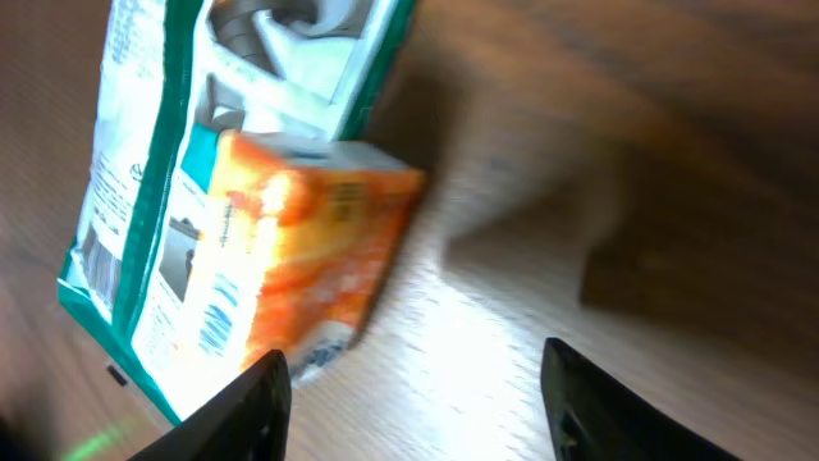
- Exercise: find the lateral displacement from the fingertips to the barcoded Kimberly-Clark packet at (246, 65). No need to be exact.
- left: 5 centimetres
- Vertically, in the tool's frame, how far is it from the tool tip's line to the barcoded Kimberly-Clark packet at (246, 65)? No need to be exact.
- up: 6 centimetres
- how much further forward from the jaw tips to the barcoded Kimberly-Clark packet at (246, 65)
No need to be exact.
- about 6 centimetres
